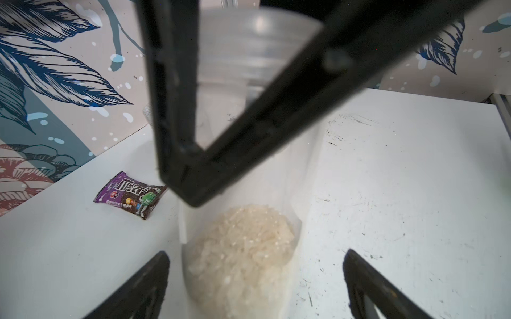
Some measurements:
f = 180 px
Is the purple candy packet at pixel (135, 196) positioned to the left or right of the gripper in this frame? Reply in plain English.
To bring the tool in line with the purple candy packet at pixel (135, 196), nudge it left.
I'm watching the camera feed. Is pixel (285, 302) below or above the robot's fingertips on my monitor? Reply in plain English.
Pixel (285, 302) appears below the robot's fingertips in the image.
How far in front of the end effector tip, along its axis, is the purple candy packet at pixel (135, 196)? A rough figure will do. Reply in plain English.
The forward offset of the purple candy packet at pixel (135, 196) from the gripper's fingertips along the gripper's pointing direction is 164 mm.
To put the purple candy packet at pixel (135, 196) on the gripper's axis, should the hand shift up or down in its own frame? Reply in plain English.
To aim directly at the purple candy packet at pixel (135, 196), the end effector must shift, in its own frame, down.
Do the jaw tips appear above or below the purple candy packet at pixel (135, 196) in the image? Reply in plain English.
The jaw tips appear below the purple candy packet at pixel (135, 196) in the image.
